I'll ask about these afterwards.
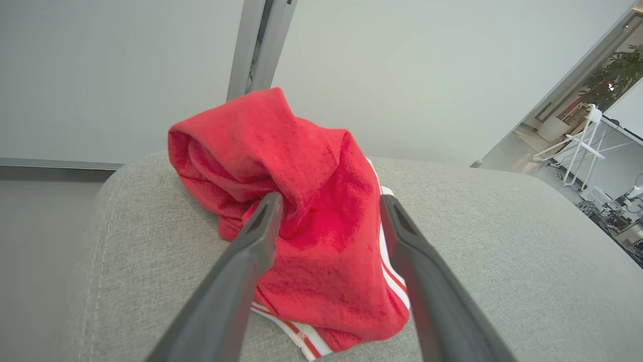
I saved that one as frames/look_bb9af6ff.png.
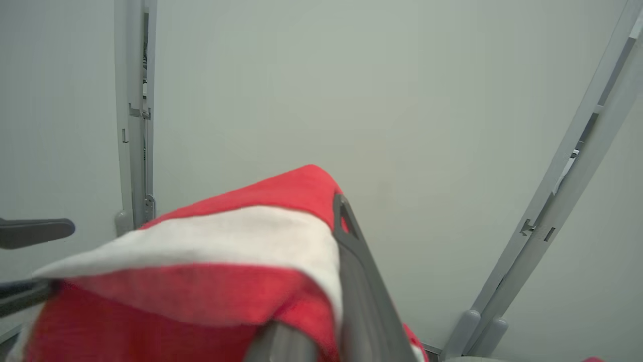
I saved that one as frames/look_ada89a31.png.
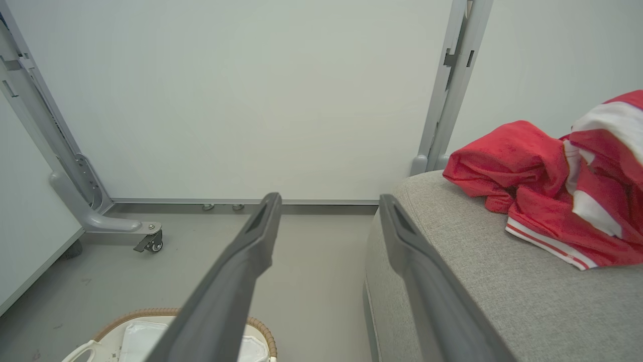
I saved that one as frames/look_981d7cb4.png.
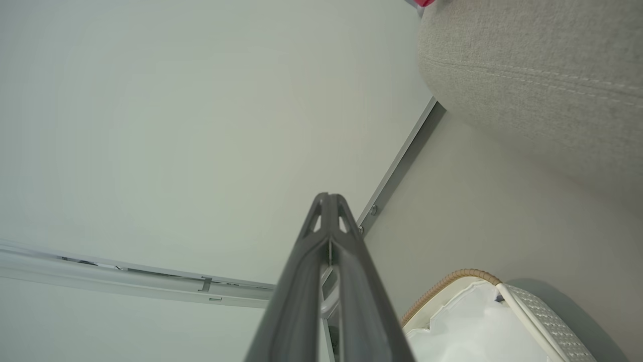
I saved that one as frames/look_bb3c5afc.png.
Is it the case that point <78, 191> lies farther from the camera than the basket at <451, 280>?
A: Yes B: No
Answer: A
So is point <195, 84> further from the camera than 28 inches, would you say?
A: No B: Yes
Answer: A
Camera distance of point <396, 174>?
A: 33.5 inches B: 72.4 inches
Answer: A
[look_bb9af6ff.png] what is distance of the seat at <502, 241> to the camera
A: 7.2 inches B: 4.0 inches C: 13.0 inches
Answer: C
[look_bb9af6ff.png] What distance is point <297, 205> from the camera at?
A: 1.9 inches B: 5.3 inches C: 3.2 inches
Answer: B
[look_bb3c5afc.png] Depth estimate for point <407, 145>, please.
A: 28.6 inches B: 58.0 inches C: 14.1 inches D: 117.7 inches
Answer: A
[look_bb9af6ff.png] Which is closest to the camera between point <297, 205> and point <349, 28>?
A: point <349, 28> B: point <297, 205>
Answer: B
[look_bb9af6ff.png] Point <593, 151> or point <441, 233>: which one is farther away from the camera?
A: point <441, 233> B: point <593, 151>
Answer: B
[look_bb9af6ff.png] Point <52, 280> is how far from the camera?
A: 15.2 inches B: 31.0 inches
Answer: A
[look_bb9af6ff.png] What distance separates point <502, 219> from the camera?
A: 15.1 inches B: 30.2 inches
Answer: A
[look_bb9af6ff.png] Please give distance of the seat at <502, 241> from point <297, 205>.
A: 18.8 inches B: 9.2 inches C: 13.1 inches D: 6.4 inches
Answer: C
